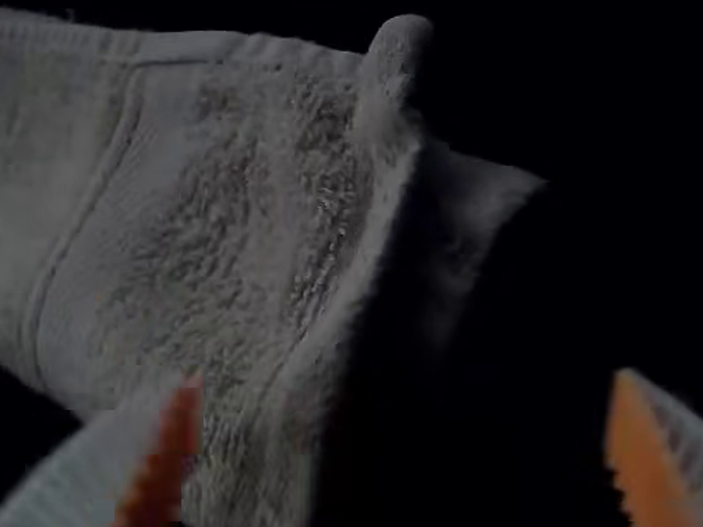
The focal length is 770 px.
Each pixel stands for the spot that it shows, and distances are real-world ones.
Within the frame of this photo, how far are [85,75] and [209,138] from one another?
57mm

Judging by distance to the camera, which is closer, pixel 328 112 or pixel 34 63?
pixel 328 112

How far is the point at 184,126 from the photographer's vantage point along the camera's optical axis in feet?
0.542

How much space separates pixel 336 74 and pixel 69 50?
0.310 feet

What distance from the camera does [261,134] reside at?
0.151m

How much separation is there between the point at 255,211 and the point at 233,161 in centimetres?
1.3

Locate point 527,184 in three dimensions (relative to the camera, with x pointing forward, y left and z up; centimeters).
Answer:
(12.8, -3.0, 1.3)

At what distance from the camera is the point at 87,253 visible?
16.9cm

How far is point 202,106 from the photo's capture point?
16.3 centimetres

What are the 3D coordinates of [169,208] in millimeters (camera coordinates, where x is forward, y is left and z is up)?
(159, 39, 12)

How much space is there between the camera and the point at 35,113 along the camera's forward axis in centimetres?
19.8

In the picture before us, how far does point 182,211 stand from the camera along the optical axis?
157 millimetres

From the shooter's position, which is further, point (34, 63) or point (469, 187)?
point (34, 63)

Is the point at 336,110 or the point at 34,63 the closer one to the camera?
the point at 336,110

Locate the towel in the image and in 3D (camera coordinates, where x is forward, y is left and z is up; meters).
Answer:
(216,198), at (0.153, 0.027, 0.013)

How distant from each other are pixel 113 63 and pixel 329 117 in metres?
0.073

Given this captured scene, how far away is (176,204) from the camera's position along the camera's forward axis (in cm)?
15.8

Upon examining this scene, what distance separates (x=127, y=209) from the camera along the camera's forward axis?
0.545ft
